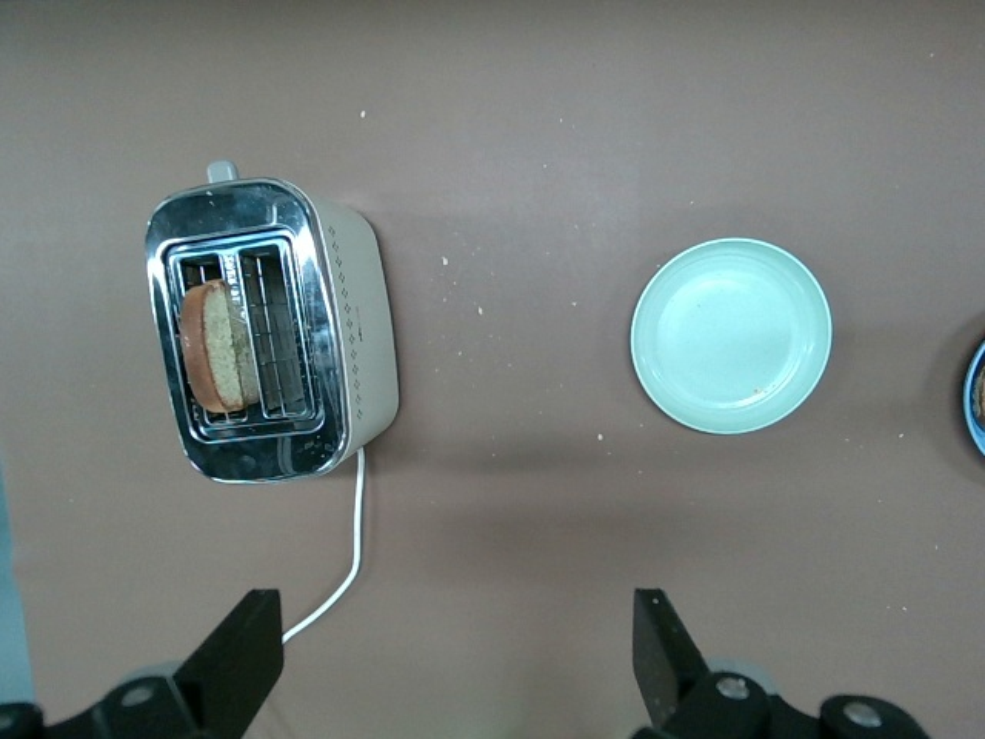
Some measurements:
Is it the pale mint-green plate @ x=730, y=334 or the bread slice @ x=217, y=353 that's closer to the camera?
The bread slice.
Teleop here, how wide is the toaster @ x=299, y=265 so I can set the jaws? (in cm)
21.3 cm.
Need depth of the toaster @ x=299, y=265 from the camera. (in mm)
470 mm.
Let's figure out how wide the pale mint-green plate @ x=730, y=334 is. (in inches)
7.7 in.
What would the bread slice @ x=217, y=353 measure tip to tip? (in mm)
99 mm.
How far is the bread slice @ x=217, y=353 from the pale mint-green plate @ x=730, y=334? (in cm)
48.1 cm.
